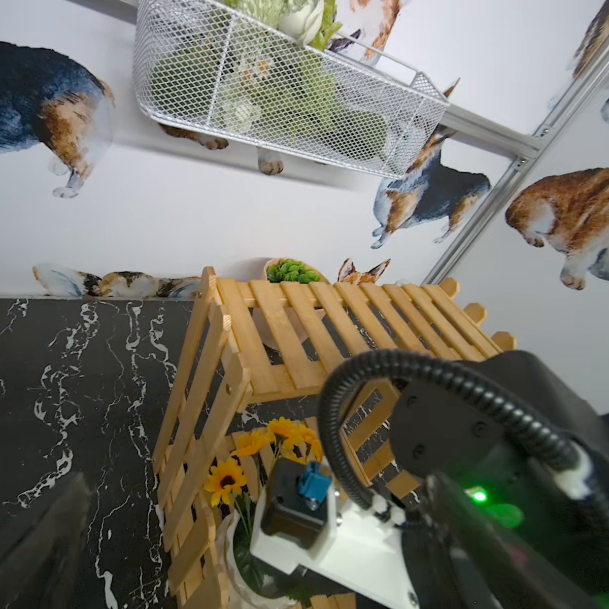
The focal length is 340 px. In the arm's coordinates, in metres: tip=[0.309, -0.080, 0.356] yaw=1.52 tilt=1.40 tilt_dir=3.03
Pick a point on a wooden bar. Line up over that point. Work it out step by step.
Wooden bar: pixel (268, 293)
Going straight down, the gripper lands: below the picture
Error right in the picture ≈ 0.030 m
Error up in the picture ≈ 0.173 m
Picture right, in the arm's axes = (cos(yaw), sin(yaw)) = (cos(1.52), sin(1.52)) = (0.051, 0.999)
Picture up, in the arm's axes = (-sin(yaw), cos(yaw)) = (-0.999, 0.051)
Move = error right × picture right + error up × picture up = 0.030 × (0.051, 0.999) + 0.173 × (-0.999, 0.051) = (-0.171, 0.039) m
New position = tip + move = (0.309, -0.080) + (-0.171, 0.039) = (0.138, -0.041) m
Length of the move = √((-0.171)² + 0.039²) = 0.175 m
Lined up before moving (within 0.02 m)? 0.175 ≥ 0.02, so no
